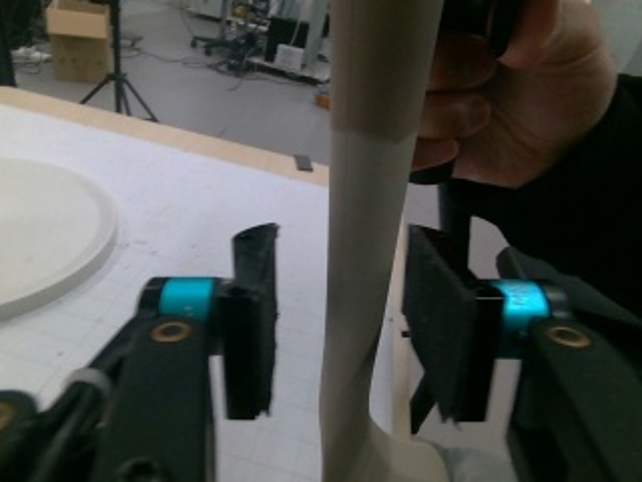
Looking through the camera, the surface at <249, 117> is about 246 cm away.
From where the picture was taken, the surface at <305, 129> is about 249 cm away.
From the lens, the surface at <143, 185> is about 42 cm away.
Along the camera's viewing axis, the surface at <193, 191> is 43 cm out.
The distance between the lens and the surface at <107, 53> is 229 cm.
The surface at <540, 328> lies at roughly 7 cm from the camera.
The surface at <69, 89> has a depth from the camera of 219 cm.
